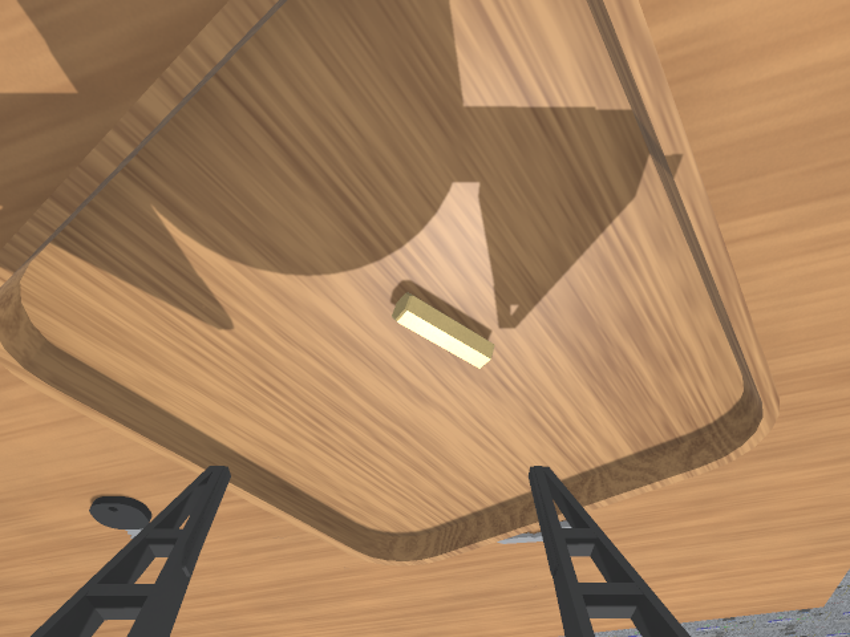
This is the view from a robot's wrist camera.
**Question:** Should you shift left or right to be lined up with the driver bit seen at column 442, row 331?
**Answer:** right

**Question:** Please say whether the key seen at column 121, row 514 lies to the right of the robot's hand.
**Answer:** No.

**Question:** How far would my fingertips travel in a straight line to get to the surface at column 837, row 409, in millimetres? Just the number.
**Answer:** 176

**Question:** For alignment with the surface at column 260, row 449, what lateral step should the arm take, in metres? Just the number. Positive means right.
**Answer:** -0.052

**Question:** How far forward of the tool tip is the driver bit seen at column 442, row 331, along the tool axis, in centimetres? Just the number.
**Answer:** 2.8

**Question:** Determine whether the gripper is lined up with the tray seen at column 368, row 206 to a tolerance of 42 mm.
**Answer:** No.

